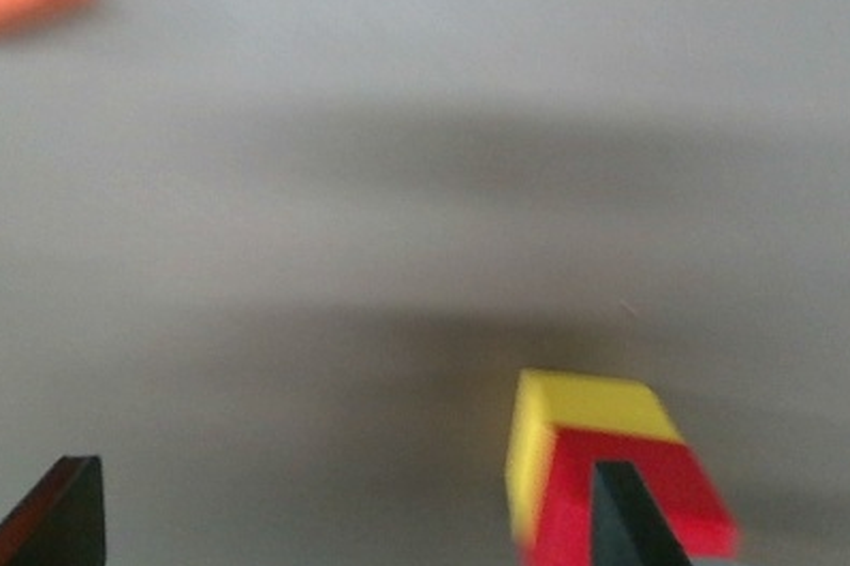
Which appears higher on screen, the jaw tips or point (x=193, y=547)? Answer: The jaw tips are higher in the picture.
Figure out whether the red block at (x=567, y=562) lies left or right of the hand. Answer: Easy: right.
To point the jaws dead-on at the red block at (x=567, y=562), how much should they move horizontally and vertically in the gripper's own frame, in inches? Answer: You'd move 2.4 in right and 2.6 in down.
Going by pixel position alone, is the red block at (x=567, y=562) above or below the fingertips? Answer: The red block at (x=567, y=562) appears below the fingertips in the photo.
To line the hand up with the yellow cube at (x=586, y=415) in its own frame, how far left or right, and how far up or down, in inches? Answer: Move 3.0 in right and 1.6 in down.
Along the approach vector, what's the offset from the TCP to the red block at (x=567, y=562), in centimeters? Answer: Around 8.1 cm forward.
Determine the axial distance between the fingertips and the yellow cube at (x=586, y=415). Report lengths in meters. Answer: 0.132 m ahead.
